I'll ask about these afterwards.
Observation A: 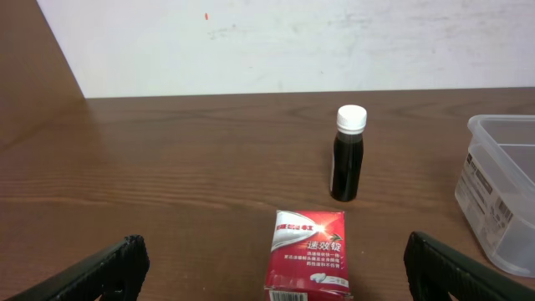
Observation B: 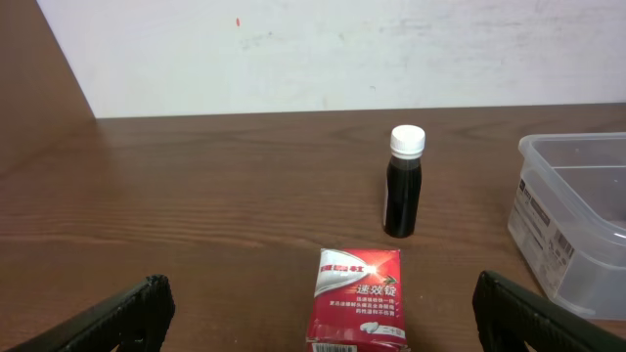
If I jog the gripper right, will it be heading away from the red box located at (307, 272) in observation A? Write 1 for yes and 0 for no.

0

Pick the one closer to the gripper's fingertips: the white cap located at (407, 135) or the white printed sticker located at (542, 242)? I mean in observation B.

The white cap

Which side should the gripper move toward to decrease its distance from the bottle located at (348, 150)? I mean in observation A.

Right

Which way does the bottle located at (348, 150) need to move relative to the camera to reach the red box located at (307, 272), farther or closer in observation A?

Closer

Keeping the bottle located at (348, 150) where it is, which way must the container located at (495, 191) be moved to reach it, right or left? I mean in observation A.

Left

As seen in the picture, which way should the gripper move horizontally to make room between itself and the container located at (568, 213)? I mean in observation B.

Left

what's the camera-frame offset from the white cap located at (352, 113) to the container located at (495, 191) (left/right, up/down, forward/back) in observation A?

Right: 11 centimeters, down: 7 centimeters, back: 4 centimeters

